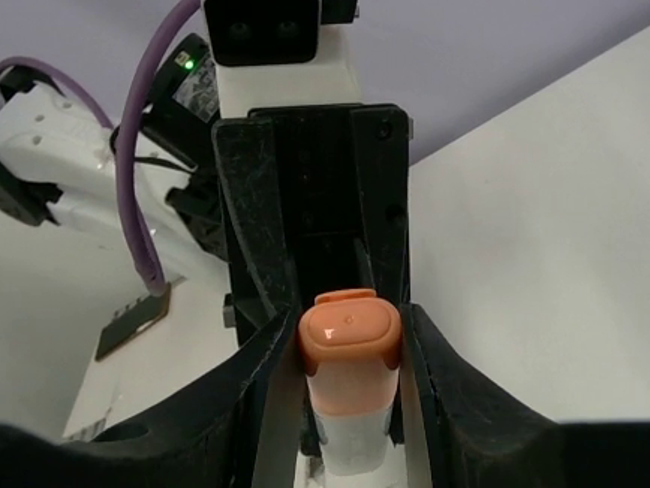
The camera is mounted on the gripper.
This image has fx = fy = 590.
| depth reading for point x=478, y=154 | 26.2 in |
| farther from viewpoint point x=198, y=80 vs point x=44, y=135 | point x=44, y=135 |
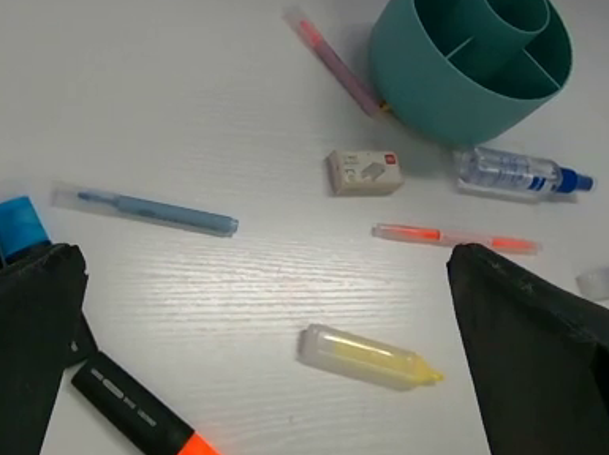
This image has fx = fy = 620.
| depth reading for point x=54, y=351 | 5.3 in |
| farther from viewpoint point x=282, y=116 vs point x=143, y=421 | point x=282, y=116 |
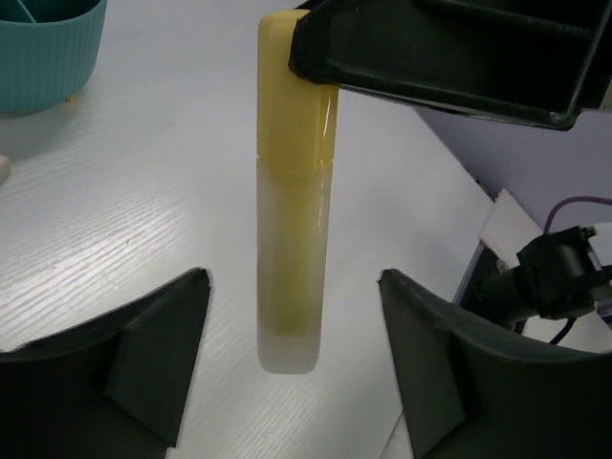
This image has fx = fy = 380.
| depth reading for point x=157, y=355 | 4.0 in |
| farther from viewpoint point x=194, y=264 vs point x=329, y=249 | point x=329, y=249 |
